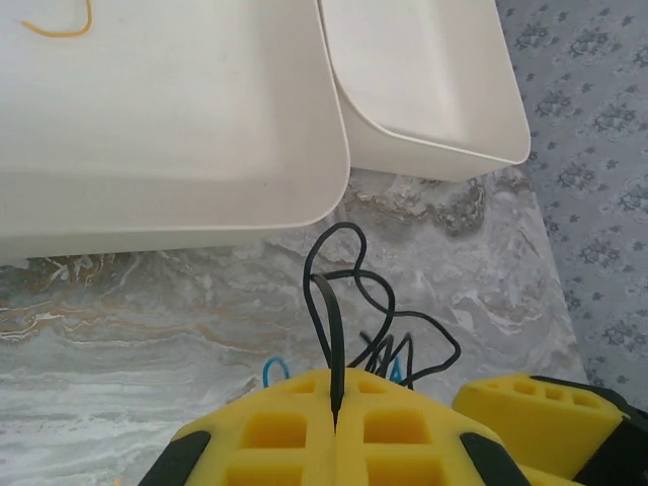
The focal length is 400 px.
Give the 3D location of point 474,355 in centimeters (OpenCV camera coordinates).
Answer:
(14.3, 11.0, 38.8)

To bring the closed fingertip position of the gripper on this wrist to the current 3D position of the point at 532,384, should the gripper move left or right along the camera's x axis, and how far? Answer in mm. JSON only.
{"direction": "right", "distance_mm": 93}

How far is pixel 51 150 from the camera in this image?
214 mm

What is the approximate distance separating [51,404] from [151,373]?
4.7 centimetres

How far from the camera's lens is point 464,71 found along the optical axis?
453 mm

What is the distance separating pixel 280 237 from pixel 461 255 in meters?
0.213

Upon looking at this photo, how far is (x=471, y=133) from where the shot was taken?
446 mm

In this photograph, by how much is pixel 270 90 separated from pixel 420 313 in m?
0.226

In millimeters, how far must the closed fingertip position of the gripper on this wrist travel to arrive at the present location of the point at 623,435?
142

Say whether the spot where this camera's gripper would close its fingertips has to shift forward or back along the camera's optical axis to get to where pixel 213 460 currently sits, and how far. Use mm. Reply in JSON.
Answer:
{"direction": "back", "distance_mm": 36}

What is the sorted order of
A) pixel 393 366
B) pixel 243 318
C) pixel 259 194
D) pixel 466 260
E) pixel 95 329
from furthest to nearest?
pixel 466 260, pixel 393 366, pixel 259 194, pixel 243 318, pixel 95 329

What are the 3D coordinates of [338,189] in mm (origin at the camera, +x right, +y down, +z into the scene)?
(6, -31, 231)

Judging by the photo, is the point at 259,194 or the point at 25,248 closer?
the point at 25,248

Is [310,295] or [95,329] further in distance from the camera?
[310,295]

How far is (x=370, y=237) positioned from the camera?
0.344 meters

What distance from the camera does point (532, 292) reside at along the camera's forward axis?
48.1 cm

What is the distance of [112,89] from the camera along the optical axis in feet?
0.789

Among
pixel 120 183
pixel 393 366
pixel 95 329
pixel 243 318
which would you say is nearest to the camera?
pixel 95 329

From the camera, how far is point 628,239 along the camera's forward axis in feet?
1.731

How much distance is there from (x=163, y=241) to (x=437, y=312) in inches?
10.32

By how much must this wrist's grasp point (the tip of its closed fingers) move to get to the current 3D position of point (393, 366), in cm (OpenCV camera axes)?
(5.1, 6.4, 22.9)

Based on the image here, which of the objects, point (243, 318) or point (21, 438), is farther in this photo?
point (243, 318)

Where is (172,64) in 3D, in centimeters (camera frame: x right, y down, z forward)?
(-10.6, -12.2, 26.8)

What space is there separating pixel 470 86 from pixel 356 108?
256mm

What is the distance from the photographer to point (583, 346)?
57.6 cm

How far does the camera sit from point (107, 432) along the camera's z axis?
20.1 cm

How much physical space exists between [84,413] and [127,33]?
0.228 metres
